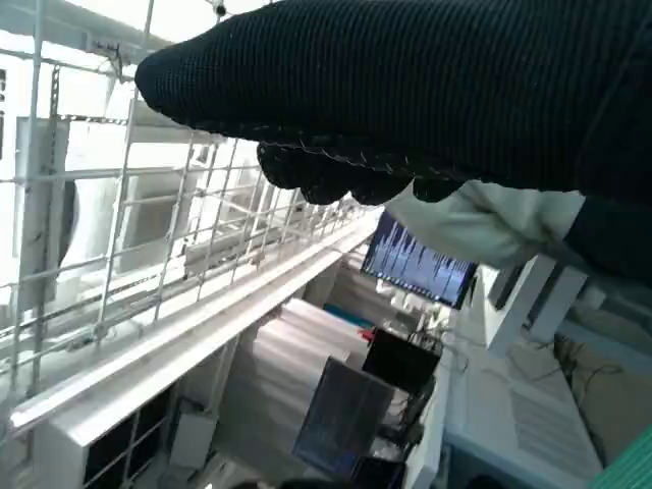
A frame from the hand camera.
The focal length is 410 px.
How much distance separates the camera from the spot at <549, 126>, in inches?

The depth is 2.1 inches.

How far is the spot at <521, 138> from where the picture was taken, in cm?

About 5.5 centimetres from the camera.

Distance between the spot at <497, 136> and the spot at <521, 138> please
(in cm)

Around 0.3 centimetres.

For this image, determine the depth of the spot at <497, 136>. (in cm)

Estimated at 5.7 centimetres.

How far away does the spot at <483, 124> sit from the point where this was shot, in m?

I'd say 0.057 metres.

